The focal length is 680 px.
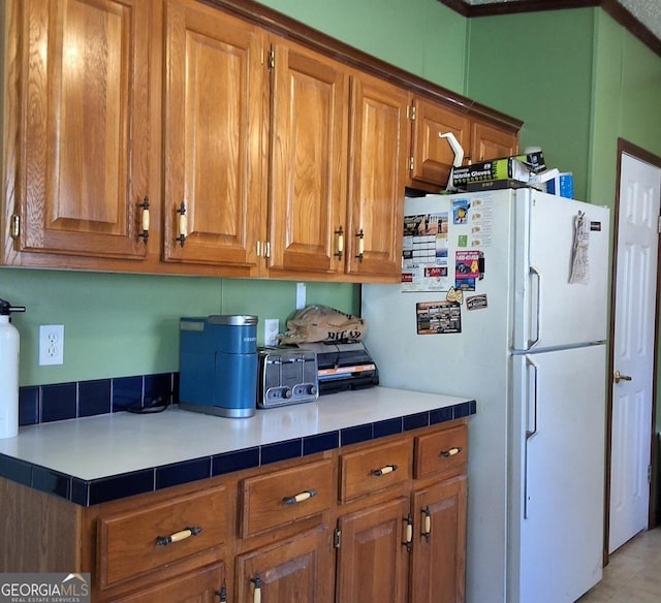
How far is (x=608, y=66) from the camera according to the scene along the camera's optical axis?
3.41 metres

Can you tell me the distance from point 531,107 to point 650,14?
2.67ft

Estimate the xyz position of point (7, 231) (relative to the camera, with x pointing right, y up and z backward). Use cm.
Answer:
(-75, 16, -158)

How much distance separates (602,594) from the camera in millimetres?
3109

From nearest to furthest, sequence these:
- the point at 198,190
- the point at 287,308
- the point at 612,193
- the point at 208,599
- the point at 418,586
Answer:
the point at 208,599 → the point at 198,190 → the point at 418,586 → the point at 287,308 → the point at 612,193

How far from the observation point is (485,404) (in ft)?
8.56

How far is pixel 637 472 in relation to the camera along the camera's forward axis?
3836 mm

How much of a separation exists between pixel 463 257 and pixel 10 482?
176 centimetres

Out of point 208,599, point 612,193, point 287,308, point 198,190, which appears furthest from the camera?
point 612,193

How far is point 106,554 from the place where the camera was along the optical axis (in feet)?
4.58

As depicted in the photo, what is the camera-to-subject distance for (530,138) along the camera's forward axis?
3.45 metres

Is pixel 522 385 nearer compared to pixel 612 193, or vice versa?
pixel 522 385

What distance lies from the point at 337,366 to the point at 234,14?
4.37 ft

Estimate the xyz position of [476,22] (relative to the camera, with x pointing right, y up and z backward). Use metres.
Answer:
(0.78, 1.49, -3.62)

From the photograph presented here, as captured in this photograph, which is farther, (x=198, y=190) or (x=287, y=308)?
(x=287, y=308)

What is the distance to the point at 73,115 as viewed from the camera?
1.69 meters

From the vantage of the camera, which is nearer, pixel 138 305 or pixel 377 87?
pixel 138 305

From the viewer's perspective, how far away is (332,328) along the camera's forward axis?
272cm

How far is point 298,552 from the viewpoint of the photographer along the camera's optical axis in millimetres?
1874

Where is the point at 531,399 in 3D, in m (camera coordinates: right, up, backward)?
(0.75, -0.37, -2.54)

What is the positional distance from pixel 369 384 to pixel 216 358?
0.89 metres

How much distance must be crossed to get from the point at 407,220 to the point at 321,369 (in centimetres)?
72

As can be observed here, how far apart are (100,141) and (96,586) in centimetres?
107
